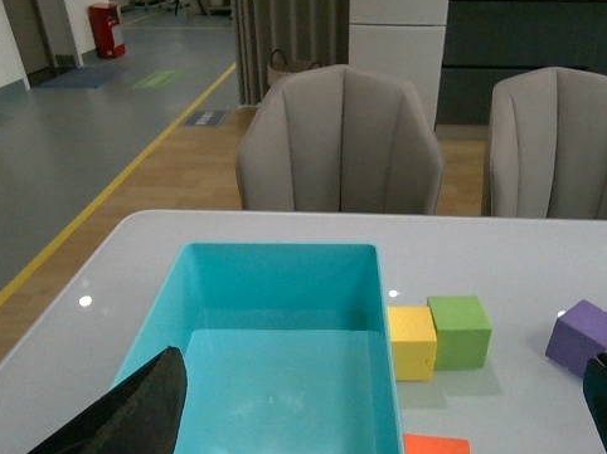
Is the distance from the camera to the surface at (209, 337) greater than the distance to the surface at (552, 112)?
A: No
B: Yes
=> A
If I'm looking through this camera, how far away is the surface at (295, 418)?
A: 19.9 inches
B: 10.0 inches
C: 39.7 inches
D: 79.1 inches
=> A
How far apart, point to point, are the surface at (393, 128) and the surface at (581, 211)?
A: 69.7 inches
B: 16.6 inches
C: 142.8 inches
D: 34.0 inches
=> B
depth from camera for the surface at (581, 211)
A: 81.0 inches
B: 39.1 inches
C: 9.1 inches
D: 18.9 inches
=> B
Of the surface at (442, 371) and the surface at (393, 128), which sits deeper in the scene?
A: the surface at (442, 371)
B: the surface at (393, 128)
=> B
